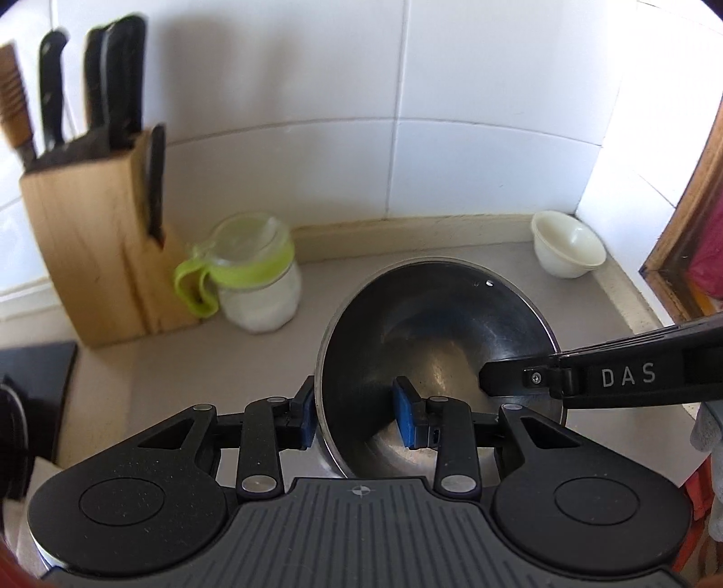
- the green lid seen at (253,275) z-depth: 26.7 cm
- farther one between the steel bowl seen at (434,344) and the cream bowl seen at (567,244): the cream bowl
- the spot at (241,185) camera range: 31.6 cm
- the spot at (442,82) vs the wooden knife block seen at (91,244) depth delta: 6.1 cm
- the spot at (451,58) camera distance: 25.4 cm
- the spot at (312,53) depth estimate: 23.2 cm
